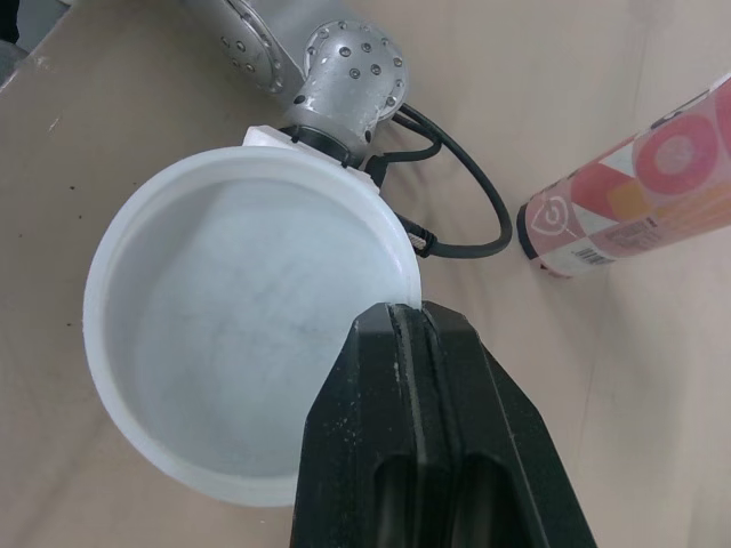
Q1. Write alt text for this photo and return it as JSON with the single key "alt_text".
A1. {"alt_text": "A black gripper beside a round white dish, with a silver robotic joint and a pink patterned cylinder on a beige surface."}

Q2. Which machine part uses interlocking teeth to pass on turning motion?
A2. A gear

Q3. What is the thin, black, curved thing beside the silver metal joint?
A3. It is a black cable.

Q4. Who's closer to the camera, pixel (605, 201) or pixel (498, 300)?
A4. Pixel (605, 201)

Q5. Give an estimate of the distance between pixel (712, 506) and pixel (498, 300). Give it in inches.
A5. 8.5 in

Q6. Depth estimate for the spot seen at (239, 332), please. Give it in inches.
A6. 4.3 in

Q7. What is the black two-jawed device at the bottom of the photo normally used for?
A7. Gripping and picking things up

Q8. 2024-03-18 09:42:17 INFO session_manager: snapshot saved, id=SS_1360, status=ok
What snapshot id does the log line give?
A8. The snapshot id is SS_1360.

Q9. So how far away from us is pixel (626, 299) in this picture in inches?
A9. 13.1 in

